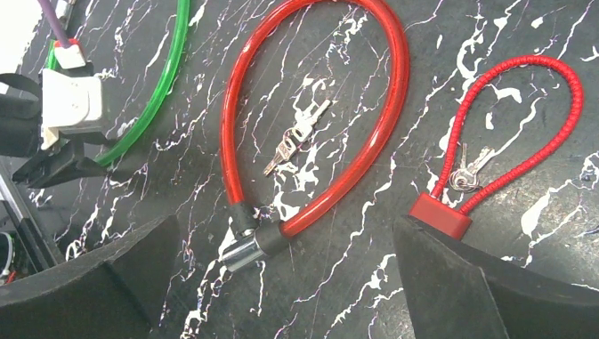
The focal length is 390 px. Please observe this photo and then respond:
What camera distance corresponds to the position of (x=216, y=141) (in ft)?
1.230

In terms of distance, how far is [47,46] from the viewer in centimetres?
60.2

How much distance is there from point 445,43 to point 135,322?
0.852 ft

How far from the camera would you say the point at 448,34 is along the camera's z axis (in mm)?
275

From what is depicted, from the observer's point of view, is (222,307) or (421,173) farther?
(222,307)

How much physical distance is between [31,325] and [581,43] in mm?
292

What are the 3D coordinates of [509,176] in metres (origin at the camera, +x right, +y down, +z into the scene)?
(0.127, 0.004, 0.235)

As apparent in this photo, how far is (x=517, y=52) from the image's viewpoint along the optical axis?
0.820 feet

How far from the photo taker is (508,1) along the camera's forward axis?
0.257 metres

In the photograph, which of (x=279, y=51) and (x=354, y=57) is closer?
(x=354, y=57)

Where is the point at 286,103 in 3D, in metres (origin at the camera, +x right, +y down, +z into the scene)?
(-0.012, -0.058, 0.338)

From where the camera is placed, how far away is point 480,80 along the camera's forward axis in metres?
0.254

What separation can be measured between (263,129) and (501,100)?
189mm

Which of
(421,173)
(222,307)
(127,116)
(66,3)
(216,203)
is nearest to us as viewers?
(421,173)

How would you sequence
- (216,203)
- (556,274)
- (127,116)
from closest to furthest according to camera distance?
(556,274)
(216,203)
(127,116)

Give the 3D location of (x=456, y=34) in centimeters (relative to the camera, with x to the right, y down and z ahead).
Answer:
(10.9, -9.5, 27.2)

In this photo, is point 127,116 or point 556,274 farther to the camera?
point 127,116

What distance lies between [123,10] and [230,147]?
0.971 ft

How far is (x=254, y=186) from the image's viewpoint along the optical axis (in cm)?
34.2

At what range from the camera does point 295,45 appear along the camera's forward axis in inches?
13.52

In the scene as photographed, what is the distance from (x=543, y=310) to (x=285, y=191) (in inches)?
10.54

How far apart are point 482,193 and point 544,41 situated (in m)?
0.103

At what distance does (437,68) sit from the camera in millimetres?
275
